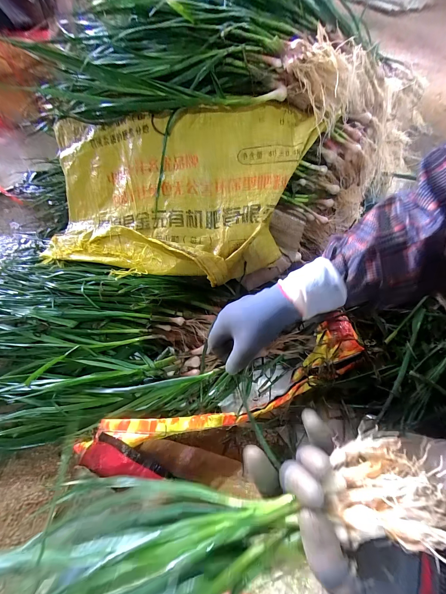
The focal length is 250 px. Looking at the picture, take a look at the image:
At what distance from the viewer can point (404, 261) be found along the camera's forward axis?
0.27 meters

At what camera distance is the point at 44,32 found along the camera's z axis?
0.85 meters

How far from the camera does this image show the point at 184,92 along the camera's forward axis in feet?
1.23

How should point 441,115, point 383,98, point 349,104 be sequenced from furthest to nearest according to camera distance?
point 441,115, point 383,98, point 349,104

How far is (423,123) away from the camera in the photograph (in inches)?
36.61

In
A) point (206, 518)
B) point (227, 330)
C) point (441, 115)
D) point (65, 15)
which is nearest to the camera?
point (206, 518)

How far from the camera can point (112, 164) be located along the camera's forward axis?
459 millimetres

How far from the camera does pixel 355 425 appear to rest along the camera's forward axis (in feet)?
1.25

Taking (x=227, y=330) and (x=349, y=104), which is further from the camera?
(x=349, y=104)

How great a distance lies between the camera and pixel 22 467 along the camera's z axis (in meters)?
0.38

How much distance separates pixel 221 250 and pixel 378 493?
1.097 ft

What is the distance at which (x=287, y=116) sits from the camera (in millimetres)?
379

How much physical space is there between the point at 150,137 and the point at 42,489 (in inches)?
22.46

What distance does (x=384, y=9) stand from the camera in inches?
57.81

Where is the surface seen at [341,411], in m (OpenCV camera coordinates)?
(0.186, 0.180, 0.389)

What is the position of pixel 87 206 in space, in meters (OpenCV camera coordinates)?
(-0.272, -0.182, 0.499)

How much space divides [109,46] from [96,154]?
0.16 m

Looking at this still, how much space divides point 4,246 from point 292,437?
2.448 ft

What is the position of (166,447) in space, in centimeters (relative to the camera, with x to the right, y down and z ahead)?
(-8.6, 22.9, 37.8)

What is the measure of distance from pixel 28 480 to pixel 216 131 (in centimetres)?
60.9

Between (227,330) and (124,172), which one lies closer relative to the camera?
(227,330)

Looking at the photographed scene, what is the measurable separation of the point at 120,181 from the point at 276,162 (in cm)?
27.7

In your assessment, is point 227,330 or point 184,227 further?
point 184,227
